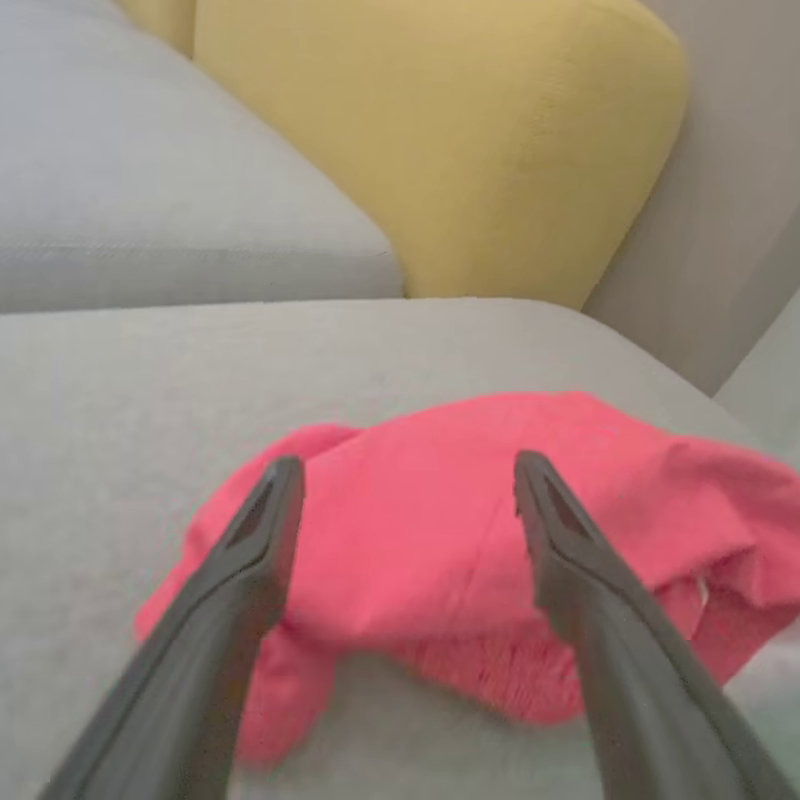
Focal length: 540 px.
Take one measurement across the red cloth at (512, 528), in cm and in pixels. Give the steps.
Real size ≈ 12.6 cm
Opposite edges: (489, 395), (546, 723)
Apparent size = √((546 − 489)² + (723 − 395)²) = 333 px
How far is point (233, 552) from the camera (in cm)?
8.3
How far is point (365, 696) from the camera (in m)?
0.201
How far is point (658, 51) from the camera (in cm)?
63.0
